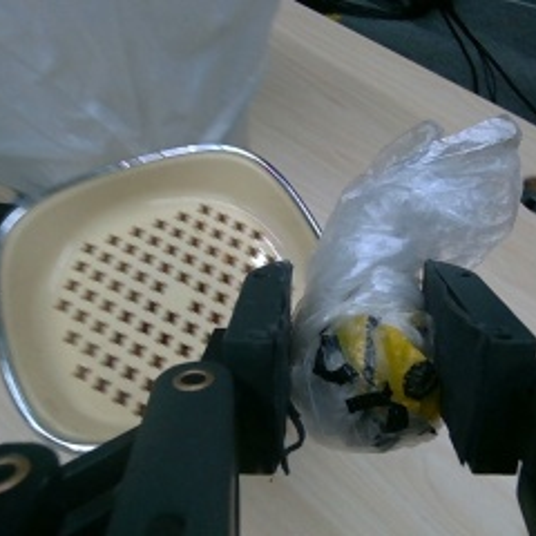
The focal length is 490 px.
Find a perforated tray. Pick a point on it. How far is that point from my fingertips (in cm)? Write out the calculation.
Where the fingertips would meet: at (352, 296), depth ≈ 11.2 cm
Perforated tray: at (126, 257), depth ≈ 24.6 cm
Forward = object depth - fingertip depth = 24.6 - 11.2 = 13.4 cm
Right of the fingertips ≈ -10.4 cm
Down from the fingertips ≈ -1.1 cm
Straight-line distance = √(forward² + right² + down²) = √(13.4² + (-10.4)² + (-1.1)²) = 17.0 cm
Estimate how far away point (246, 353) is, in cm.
7.2
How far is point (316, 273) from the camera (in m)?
0.115
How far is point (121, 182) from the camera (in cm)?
25.0
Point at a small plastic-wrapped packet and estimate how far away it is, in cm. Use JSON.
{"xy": [427, 206], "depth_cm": 11.9}
